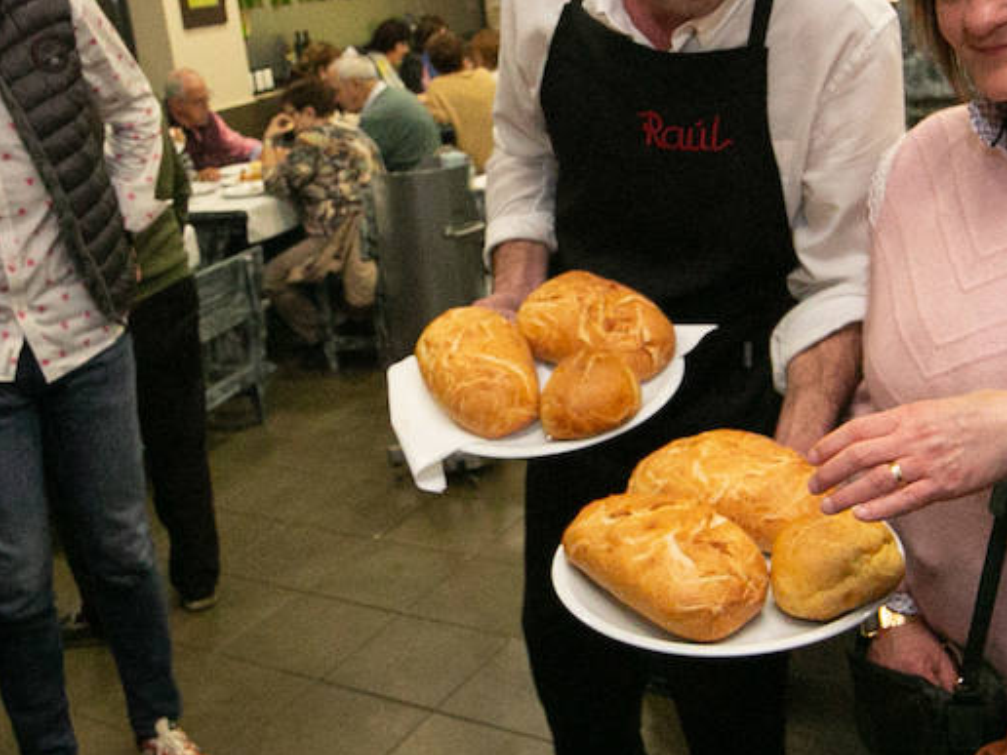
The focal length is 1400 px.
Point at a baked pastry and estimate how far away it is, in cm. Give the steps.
Position in the image: (672, 562)
Endpoints: (568, 523), (762, 603)
Size in pixels = √((762 - 568)² + (603 - 523)²) = 210 px
Actual size ≈ 20.0 cm
Depth = focal length · actual size / size in pixels = 1400 · 20.0 / 210 = 133.3 cm
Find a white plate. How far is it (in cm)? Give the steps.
Position in the image: (660, 640)
Endpoints: (557, 596), (861, 621)
Size in pixels = √((861 - 557)² + (621 - 596)²) = 305 px
Actual size ≈ 29.3 cm
Depth = focal length · actual size / size in pixels = 1400 · 29.3 / 305 = 134.5 cm
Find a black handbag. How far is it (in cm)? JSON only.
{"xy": [980, 695], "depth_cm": 129.9}
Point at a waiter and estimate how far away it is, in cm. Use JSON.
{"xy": [703, 215], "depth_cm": 170.6}
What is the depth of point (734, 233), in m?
1.700
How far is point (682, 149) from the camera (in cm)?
168.4
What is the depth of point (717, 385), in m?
1.752
